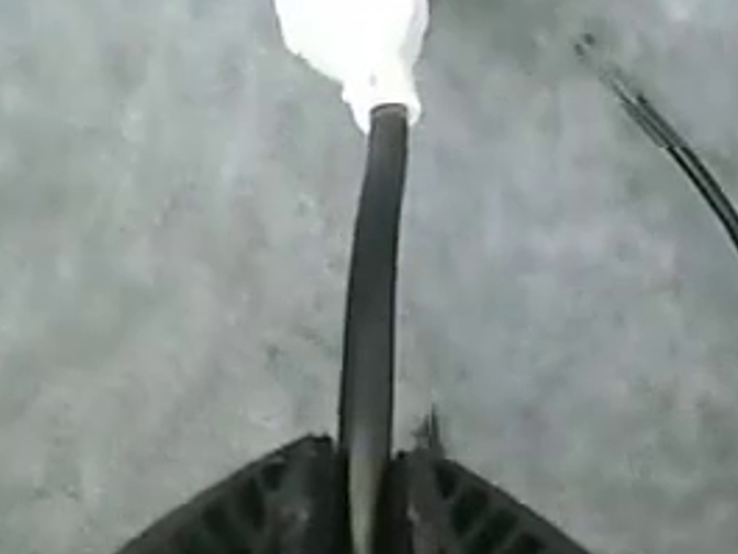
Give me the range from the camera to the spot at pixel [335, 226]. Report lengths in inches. around 9.7 inches
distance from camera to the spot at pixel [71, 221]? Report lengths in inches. around 9.5 inches
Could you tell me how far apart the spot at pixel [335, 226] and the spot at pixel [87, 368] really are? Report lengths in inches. around 2.2 inches
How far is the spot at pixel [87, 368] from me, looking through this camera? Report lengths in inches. around 9.9 inches
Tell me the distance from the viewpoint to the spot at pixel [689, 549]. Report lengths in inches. around 10.9 inches
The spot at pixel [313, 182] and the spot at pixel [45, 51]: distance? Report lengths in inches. around 2.1 inches
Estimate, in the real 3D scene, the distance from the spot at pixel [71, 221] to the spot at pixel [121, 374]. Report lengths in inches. around 1.3 inches
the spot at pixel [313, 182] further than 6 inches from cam yes
